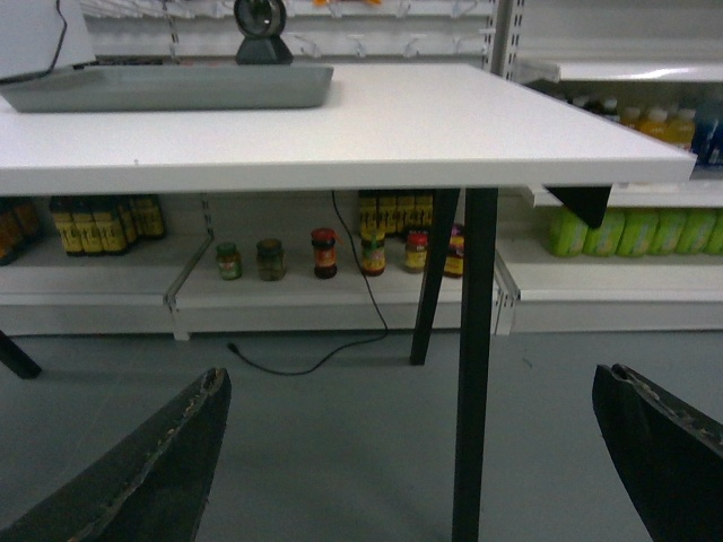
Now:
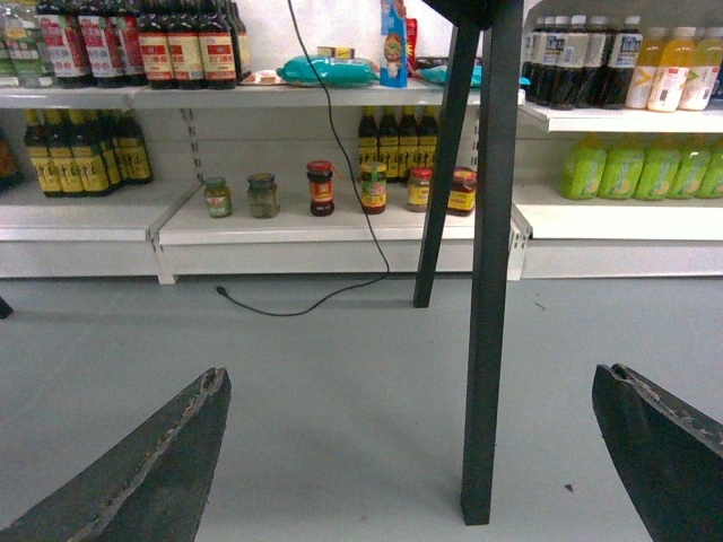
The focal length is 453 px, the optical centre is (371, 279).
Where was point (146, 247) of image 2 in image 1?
[163, 309]
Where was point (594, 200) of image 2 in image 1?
[580, 257]
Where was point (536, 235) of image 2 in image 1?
[523, 297]
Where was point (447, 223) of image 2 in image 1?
[443, 285]
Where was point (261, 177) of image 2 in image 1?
[269, 245]
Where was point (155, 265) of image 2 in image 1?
[171, 323]
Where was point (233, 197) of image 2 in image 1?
[243, 259]
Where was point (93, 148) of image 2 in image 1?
[112, 213]
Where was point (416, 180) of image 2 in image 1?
[412, 245]
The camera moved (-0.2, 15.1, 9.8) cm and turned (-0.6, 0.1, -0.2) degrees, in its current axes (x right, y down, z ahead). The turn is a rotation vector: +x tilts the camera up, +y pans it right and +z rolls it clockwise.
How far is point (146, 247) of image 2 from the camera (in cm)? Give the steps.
Match in image 1: (163, 309)
Lens distortion: small
With the camera's turn undone = (163, 309) rotated by (0.6, -0.1, 0.2) degrees = (162, 304)
Shift in y = 304 − 247 = 57 px
Pixels from centre = 304 − 279 = 25 px
Depth = (focal length × move down − pixels from centre × move ahead) / shift = (453 × 15.1 − 25 × 9.8) / 57 = (6840.3 − 245) / 57 = 6595.3 / 57 = 115.7 cm
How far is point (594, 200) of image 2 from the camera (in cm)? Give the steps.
Match in image 1: (580, 257)
Lens distortion: small
With the camera's turn undone = (580, 257) rotated by (0.6, -0.1, 0.2) degrees = (579, 253)
Shift in y = 253 − 200 = 53 px
Pixels from centre = 253 − 279 = -26 px
Depth = (focal length × move down − pixels from centre × move ahead) / shift = (453 × 15.1 − (-26) × 9.8) / 53 = (6840.3 − (-254.8)) / 53 = 7095.1 / 53 = 133.9 cm
